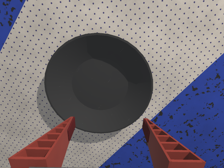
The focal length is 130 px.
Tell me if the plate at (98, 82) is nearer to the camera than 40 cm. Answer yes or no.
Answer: yes
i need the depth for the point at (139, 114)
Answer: 23.7 cm
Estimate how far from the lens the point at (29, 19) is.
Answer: 20.1 cm
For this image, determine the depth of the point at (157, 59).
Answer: 22.6 cm
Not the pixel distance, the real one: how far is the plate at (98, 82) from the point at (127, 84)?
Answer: 5.2 cm
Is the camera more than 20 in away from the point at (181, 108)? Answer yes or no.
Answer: no
